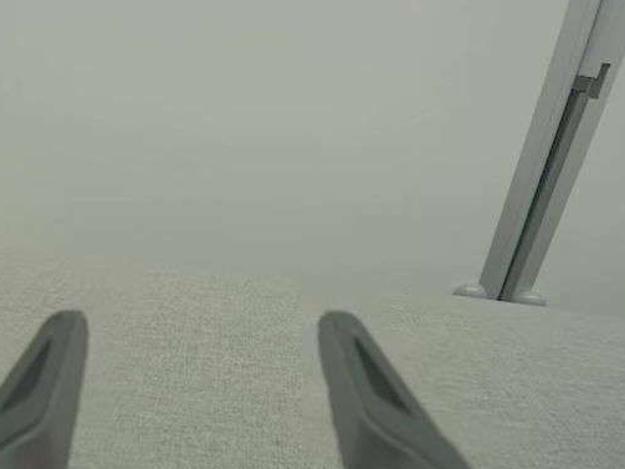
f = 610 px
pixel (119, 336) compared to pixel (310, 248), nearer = pixel (119, 336)
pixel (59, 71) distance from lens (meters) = 0.64
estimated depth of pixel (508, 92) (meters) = 0.67
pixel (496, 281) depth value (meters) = 0.76
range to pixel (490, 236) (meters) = 0.73
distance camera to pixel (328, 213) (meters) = 0.71
